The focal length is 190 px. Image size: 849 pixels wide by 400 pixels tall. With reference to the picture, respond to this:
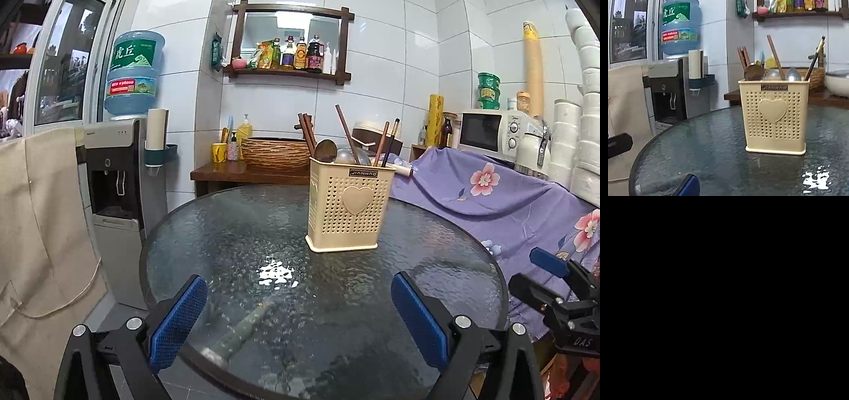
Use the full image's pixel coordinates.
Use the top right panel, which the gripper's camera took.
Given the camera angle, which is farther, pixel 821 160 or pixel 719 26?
pixel 719 26

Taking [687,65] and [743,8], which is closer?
[687,65]

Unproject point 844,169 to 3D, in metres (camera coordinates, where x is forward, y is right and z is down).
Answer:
(0.282, 0.210, 0.132)

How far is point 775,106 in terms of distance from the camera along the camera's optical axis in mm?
362

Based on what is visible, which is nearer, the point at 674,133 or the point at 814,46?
the point at 674,133

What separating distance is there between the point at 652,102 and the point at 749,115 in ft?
3.500

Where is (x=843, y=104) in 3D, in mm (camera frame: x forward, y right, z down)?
(816, 569, 23)

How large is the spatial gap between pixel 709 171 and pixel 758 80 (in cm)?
21.5

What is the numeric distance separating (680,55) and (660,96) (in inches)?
12.06

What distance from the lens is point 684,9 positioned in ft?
3.583

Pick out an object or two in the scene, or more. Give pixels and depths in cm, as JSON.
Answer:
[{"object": "white lidded pan", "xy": [846, 81], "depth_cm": 80.1}]

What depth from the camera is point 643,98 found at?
1232 millimetres

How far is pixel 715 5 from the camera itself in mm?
1189

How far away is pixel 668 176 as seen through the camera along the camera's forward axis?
0.340 metres

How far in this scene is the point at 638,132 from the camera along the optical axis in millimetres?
1193

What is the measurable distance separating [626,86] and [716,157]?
3.257 feet

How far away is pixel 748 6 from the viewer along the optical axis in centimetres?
138.8

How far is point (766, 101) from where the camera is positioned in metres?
0.366
